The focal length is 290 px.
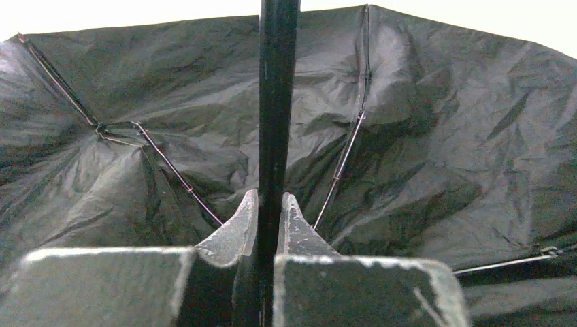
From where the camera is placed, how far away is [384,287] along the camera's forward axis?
0.032 metres

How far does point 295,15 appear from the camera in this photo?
0.216 ft

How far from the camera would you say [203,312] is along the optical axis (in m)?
0.040

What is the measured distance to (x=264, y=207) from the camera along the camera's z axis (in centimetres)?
10.9

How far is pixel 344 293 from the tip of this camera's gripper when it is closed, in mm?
118

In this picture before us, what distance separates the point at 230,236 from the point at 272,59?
5.2 centimetres

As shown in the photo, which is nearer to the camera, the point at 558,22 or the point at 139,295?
the point at 139,295

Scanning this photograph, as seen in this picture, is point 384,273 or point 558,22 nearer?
point 384,273

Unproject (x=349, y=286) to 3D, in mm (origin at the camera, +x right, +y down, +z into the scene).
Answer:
(7, 13, 32)

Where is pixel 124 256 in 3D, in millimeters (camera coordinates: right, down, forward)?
(-19, 11, 34)

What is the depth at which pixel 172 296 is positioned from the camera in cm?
3.1

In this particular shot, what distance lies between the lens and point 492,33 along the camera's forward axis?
47.9 centimetres

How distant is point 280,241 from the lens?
8.7 centimetres

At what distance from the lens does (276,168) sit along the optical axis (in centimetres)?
9.8

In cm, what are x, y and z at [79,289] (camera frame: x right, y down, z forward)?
(-2.3, 1.3, 3.2)

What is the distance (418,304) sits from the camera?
3.1cm

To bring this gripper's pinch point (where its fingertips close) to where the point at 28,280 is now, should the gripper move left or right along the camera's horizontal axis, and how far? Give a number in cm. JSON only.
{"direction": "left", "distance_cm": 2.3}

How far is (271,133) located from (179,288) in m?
0.060

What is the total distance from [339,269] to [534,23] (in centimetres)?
61.4

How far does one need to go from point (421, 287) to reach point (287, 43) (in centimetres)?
5.8

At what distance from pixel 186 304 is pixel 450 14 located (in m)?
0.639

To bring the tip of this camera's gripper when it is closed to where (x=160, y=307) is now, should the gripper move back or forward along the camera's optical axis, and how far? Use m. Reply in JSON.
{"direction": "back", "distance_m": 0.119}

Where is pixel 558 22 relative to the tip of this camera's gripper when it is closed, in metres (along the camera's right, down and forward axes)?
(0.414, -0.233, 0.289)
